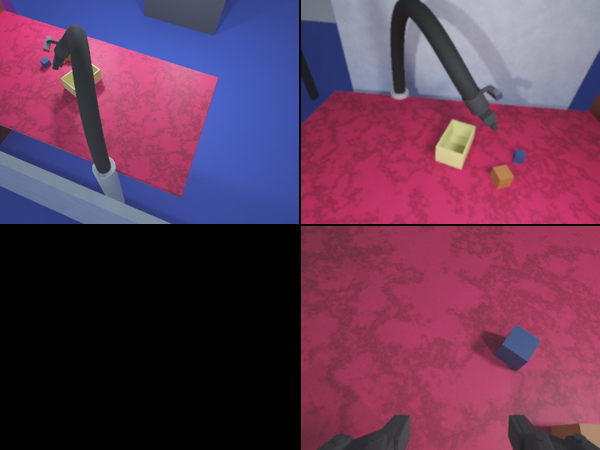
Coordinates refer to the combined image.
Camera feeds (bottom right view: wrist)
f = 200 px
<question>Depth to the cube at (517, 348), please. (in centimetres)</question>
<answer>approx. 21.6 cm</answer>
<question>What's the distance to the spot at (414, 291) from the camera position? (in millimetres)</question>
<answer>approx. 279 mm</answer>
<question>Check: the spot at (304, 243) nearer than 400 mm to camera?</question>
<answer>yes</answer>
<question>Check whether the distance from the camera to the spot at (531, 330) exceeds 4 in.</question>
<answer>yes</answer>
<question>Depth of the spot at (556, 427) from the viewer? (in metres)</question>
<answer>approx. 0.204 m</answer>
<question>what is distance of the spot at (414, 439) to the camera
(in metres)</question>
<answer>approx. 0.198 m</answer>
